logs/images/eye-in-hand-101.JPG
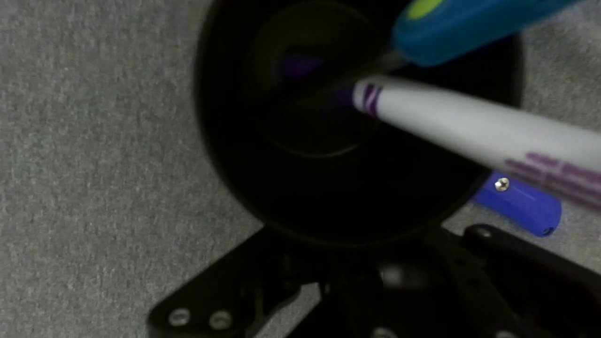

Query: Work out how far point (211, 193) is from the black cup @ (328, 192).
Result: 10.0 centimeters
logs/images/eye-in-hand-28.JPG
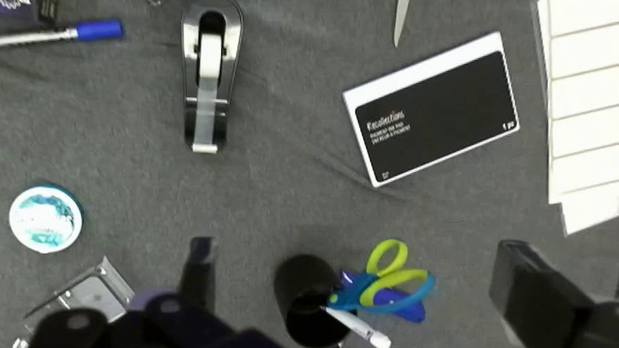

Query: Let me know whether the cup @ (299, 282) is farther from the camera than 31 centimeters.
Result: yes
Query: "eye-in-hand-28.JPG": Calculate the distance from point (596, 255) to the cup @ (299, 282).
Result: 44.0 centimeters
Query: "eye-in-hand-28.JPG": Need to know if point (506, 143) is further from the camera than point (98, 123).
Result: yes
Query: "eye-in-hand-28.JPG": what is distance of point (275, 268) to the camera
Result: 65.8 centimeters
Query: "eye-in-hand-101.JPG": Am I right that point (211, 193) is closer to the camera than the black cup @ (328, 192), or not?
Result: no
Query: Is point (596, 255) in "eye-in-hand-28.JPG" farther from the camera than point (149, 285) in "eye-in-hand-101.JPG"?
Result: yes
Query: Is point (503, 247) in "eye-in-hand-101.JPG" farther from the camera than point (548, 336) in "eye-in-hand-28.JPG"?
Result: no
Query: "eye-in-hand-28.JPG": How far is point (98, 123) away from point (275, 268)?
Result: 27.9 centimeters
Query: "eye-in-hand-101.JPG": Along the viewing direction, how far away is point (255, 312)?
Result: 10.1 centimeters
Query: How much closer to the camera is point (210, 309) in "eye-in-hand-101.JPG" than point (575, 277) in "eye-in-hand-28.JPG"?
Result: 66.9 centimeters
